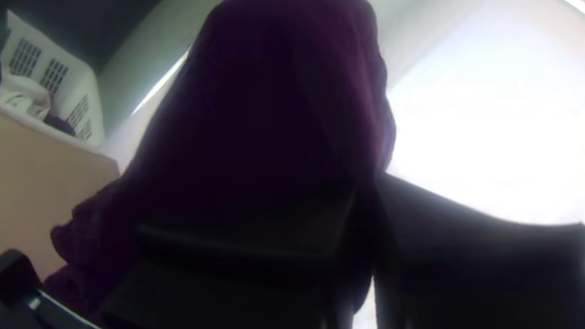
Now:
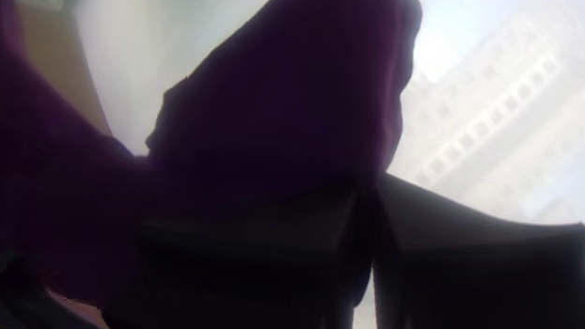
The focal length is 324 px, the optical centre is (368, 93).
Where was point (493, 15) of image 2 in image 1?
[505, 197]
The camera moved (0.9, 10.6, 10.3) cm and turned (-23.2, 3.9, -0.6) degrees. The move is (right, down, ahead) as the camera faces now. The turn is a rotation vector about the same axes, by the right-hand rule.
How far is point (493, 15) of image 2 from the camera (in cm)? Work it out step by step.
In image 1: (505, 197)
Lens distortion: too large to triangulate
Depth ≈ 56.6 cm
